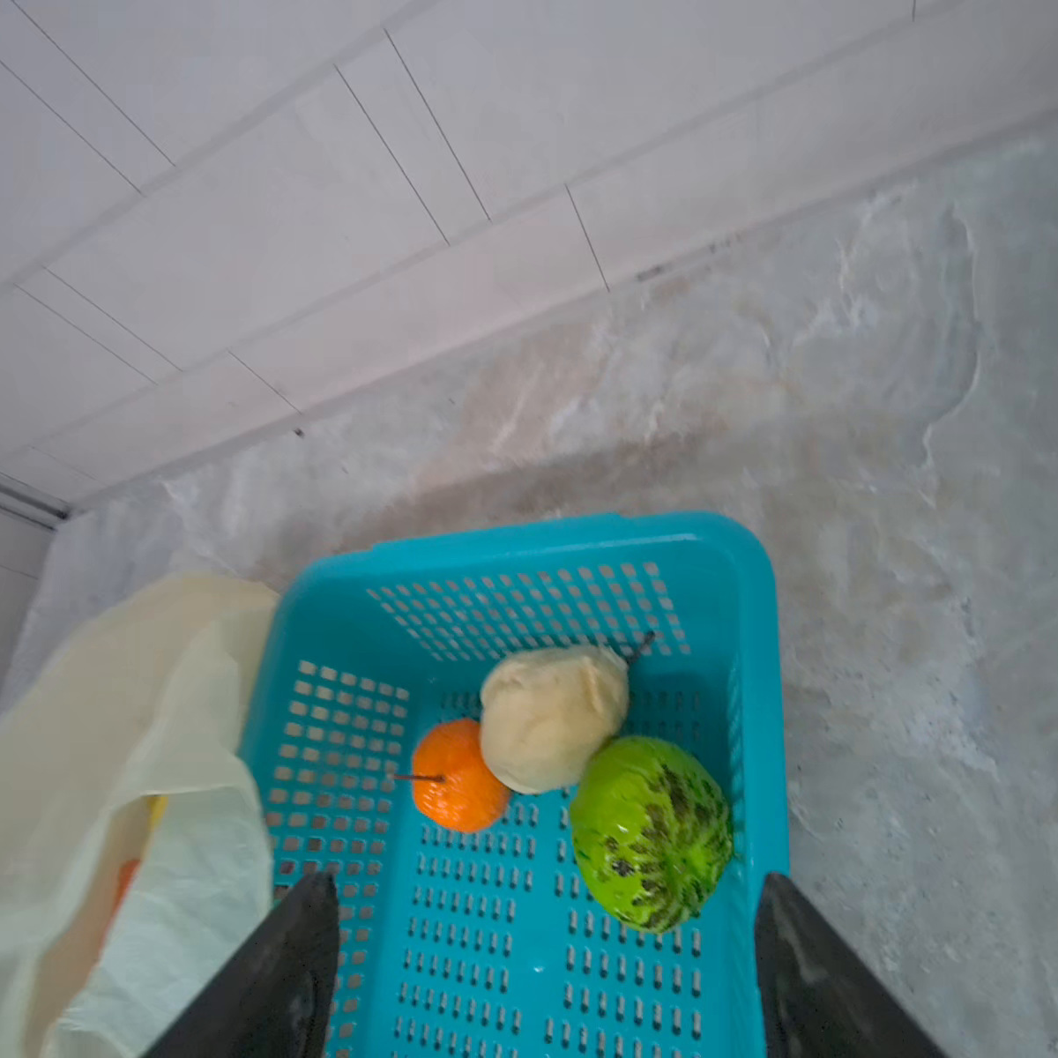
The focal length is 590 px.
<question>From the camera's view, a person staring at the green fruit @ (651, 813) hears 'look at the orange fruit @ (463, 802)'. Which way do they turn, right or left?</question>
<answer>left</answer>
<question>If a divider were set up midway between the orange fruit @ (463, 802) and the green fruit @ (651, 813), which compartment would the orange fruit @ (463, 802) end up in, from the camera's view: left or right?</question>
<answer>left</answer>
